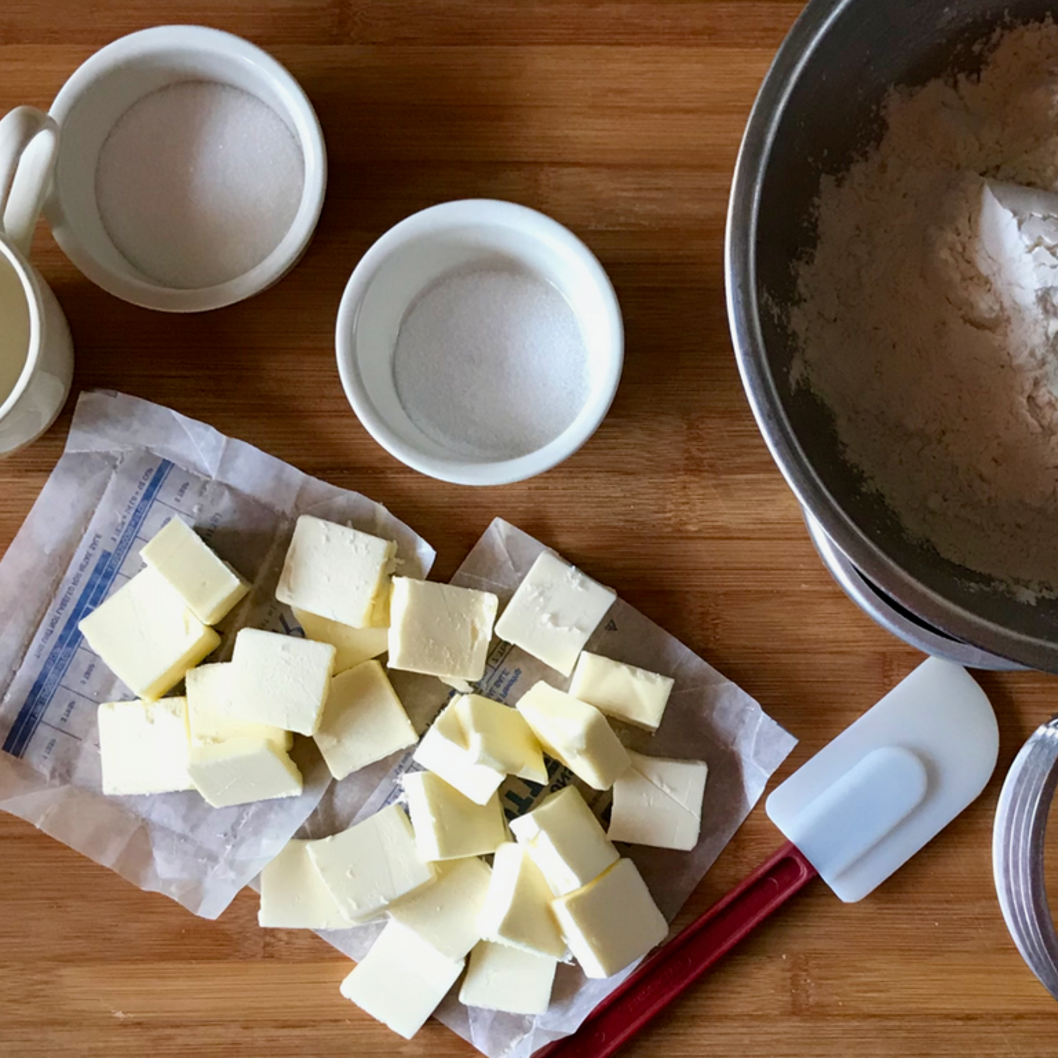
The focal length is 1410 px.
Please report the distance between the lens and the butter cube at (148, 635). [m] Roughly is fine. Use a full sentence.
From the lens, the butter cube at (148, 635) is about 0.45 m away.
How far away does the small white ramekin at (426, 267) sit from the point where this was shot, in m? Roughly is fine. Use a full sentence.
The range from the camera to the small white ramekin at (426, 267) is 0.44 m.
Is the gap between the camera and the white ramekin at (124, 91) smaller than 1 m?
yes
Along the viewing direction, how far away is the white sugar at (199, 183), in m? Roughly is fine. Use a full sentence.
By my estimate, the white sugar at (199, 183) is 0.45 m from the camera.
